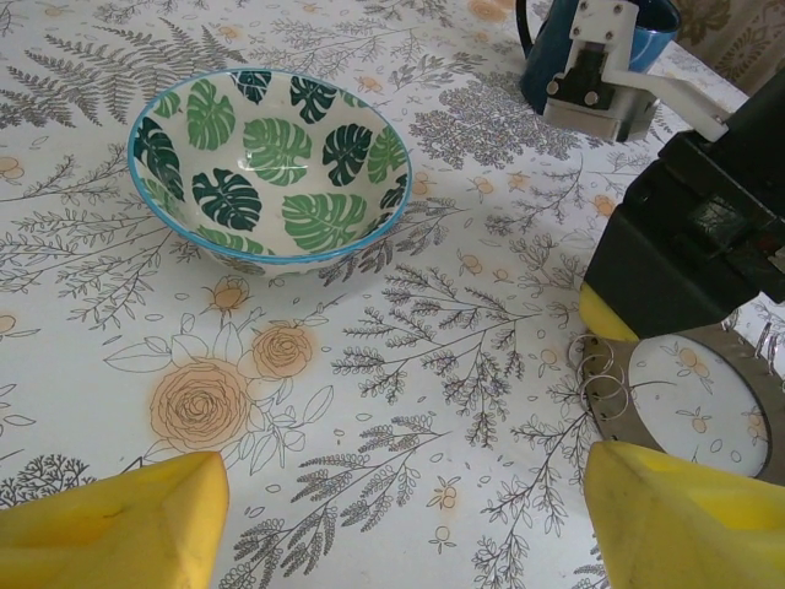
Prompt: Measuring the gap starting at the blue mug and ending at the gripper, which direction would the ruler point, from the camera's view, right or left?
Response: left

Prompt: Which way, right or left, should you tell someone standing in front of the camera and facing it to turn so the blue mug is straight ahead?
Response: left

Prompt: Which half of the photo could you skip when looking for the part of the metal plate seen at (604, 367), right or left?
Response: left

